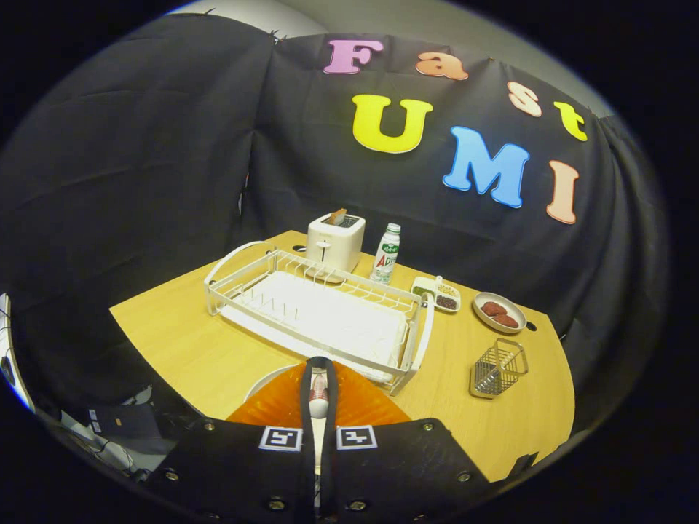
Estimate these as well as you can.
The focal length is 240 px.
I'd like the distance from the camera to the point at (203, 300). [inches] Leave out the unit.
17.9
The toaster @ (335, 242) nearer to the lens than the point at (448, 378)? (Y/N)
N
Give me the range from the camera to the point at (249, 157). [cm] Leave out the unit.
90.7
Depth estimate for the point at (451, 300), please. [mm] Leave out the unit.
622
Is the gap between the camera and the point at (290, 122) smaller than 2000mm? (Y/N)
Y
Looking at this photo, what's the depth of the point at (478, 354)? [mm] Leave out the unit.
430
